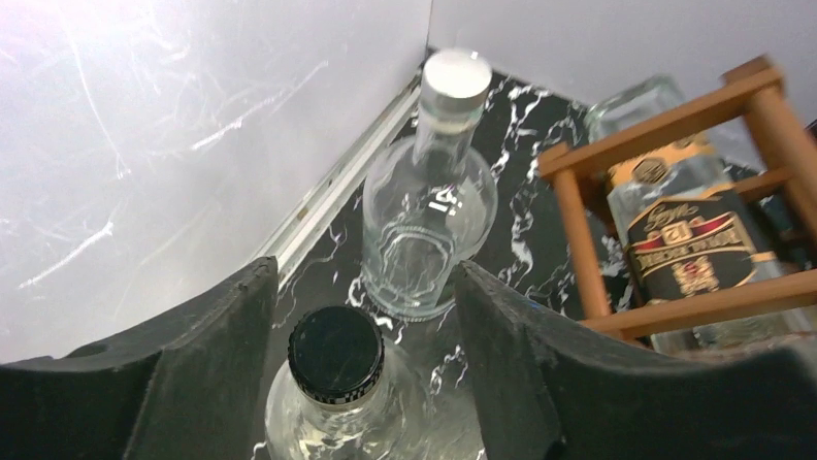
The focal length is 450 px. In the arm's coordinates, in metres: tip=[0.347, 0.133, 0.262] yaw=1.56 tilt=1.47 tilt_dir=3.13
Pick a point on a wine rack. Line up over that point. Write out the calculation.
Wine rack: at (574, 243)
Spot straight below the gripper: (360, 411)
Offset right in the picture ≈ 0.121 m
Offset up in the picture ≈ 0.061 m
Picture right, in the arm's axes = (cos(yaw), sin(yaw)) = (cos(1.56), sin(1.56)) = (0.011, 1.000)
Picture up, in the arm's axes = (-sin(yaw), cos(yaw)) = (-1.000, 0.011)
Move = offset right × picture right + offset up × picture up = 0.121 × (0.011, 1.000) + 0.061 × (-1.000, 0.011) = (-0.060, 0.122) m
Target = tip + move = (0.347, 0.133) + (-0.060, 0.122) = (0.287, 0.255) m
Distance to move = √((-0.060)² + 0.122²) = 0.136 m
Lined up to begin with (within 0.02 m)? 0.136 ≥ 0.02, so no
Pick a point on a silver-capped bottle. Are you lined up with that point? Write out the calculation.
Silver-capped bottle: at (427, 202)
Spot straight below the gripper: (360, 411)
Offset right in the picture ≈ 0.041 m
Offset up in the picture ≈ 0.097 m
Picture right, in the arm's axes = (cos(yaw), sin(yaw)) = (cos(1.56), sin(1.56)) = (0.011, 1.000)
Picture up, in the arm's axes = (-sin(yaw), cos(yaw)) = (-1.000, 0.011)
Move = offset right × picture right + offset up × picture up = 0.041 × (0.011, 1.000) + 0.097 × (-1.000, 0.011) = (-0.097, 0.042) m
Target = tip + move = (0.347, 0.133) + (-0.097, 0.042) = (0.250, 0.175) m
Distance to move = √((-0.097)² + 0.042²) = 0.106 m
Lined up (within 0.02 m)? 0.106 ≥ 0.02, so no
